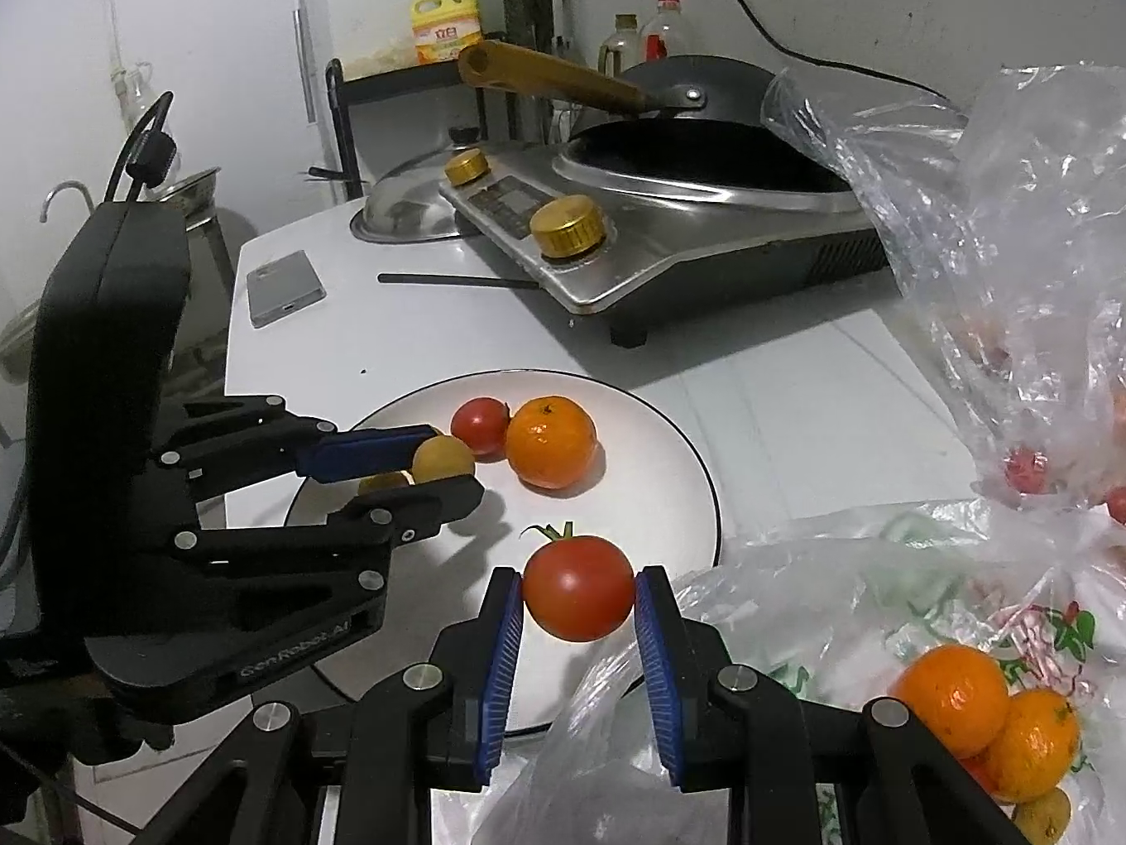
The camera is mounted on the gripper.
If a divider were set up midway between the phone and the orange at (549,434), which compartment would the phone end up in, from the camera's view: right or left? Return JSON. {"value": "left"}
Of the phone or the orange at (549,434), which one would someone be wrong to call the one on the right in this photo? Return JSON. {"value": "the phone"}
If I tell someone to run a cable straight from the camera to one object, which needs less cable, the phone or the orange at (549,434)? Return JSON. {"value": "the orange"}
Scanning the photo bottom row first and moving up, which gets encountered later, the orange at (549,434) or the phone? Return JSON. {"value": "the phone"}
